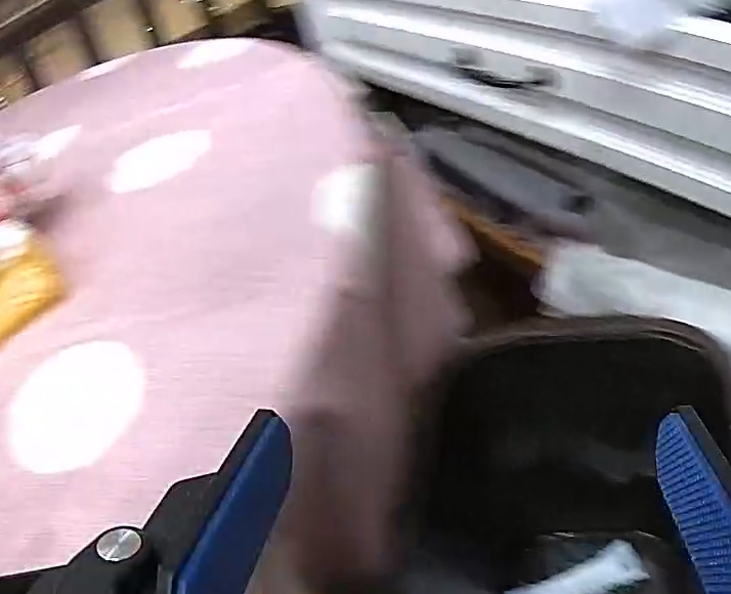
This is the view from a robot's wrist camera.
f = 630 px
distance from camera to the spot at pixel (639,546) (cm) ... 51.9
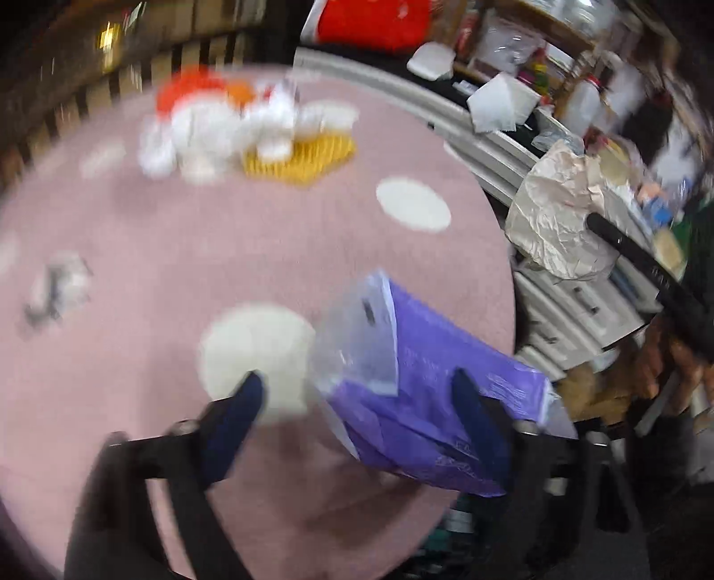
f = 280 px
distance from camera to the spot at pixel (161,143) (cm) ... 17.5
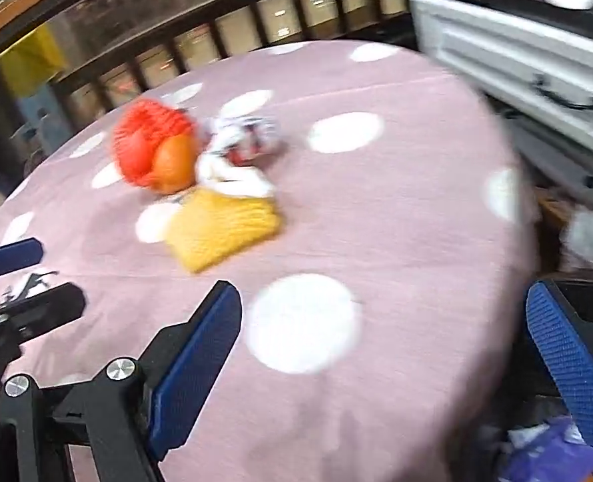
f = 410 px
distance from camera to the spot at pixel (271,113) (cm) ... 45.2
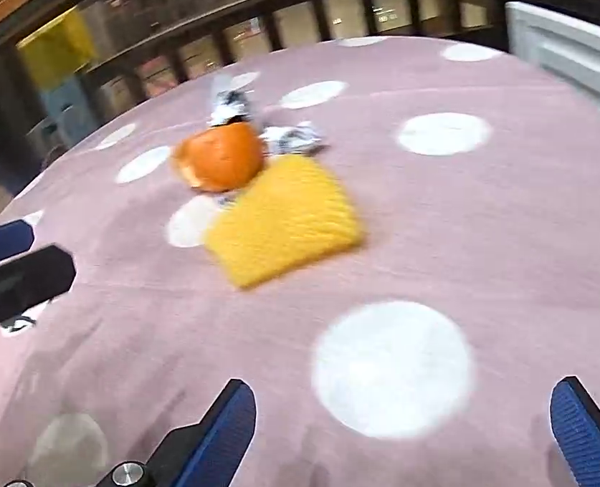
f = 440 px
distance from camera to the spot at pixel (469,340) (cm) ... 17.3
